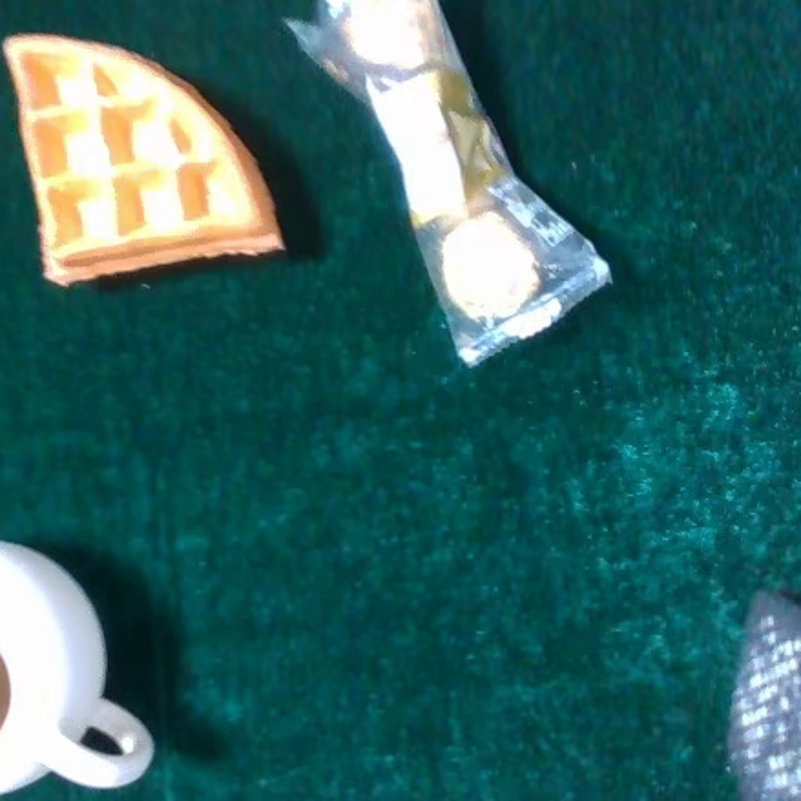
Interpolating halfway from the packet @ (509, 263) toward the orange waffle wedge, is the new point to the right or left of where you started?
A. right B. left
B
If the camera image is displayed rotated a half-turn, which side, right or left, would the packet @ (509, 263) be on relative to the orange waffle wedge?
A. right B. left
B
